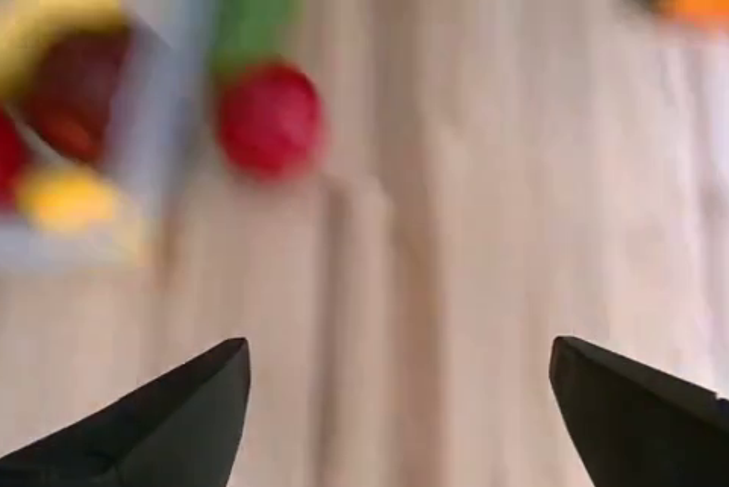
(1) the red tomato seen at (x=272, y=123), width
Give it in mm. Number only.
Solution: 60
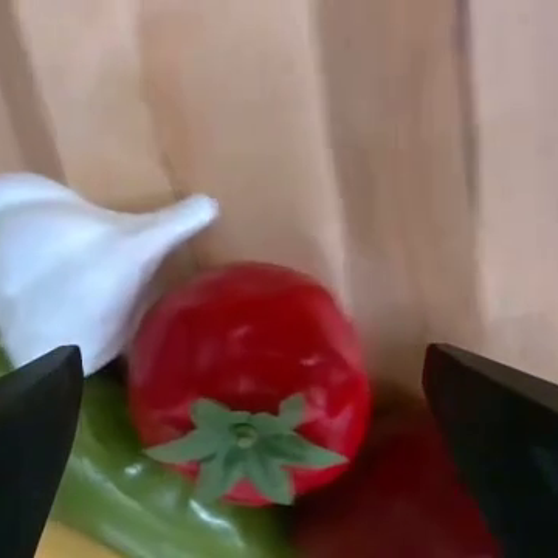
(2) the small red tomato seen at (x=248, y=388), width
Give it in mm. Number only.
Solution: 66
